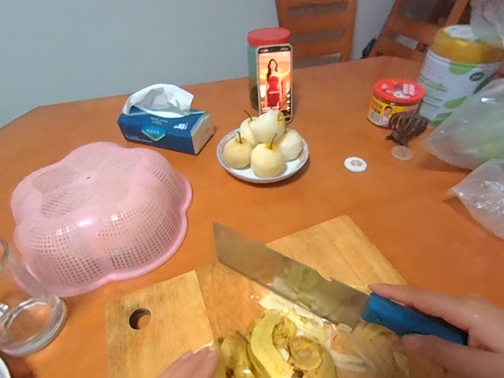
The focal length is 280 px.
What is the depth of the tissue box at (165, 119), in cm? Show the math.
Opposite edges: (122, 108), (214, 130)
Real size across the view ≈ 19.7 cm
Size in the image = √((214 - 122)² + (130 - 108)²) = 95 px
Distance from the camera = focal length · real size / size in the image = 280 · 19.7 / 95 = 58.1 cm
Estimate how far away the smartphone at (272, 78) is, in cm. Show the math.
Opposite edges: (286, 43), (287, 121)
Real size across the view ≈ 17.4 cm
Size in the image = √((287 - 286)² + (121 - 43)²) = 78 px
Distance from the camera = focal length · real size / size in the image = 280 · 17.4 / 78 = 62.5 cm
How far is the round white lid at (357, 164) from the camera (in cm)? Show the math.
Opposite edges: (343, 163), (367, 166)
Real size across the view ≈ 4.7 cm
Size in the image = √((367 - 343)² + (166 - 163)²) = 24 px
Distance from the camera = focal length · real size / size in the image = 280 · 4.7 / 24 = 54.8 cm
